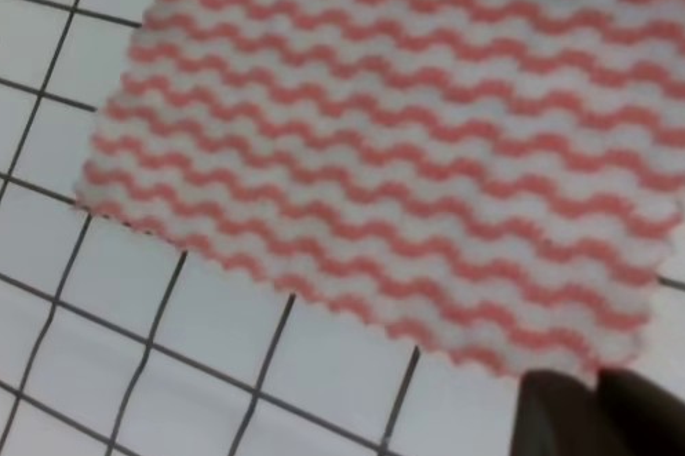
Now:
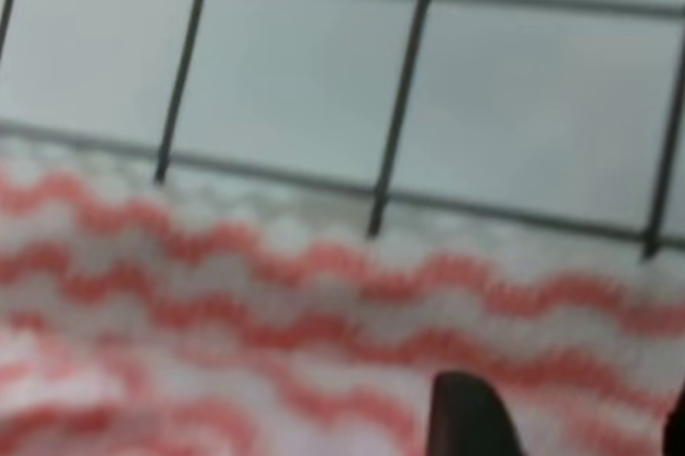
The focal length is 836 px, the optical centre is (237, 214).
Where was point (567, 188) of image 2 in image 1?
out of view
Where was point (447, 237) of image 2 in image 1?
out of view
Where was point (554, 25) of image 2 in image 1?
out of view
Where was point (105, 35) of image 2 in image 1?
out of view
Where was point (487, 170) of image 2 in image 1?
out of view
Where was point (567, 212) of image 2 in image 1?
out of view
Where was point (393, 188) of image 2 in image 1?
out of view
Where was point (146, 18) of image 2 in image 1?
out of view
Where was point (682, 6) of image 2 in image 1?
out of view
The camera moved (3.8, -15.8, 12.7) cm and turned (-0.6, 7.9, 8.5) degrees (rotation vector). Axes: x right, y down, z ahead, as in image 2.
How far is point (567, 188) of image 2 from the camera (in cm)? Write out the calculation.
Same point in image 1: out of view, so can't triangulate
Depth by eye ≈ 15.8 cm
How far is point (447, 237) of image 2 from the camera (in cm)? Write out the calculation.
Same point in image 1: out of view, so can't triangulate
Depth by eye ≈ 16.1 cm
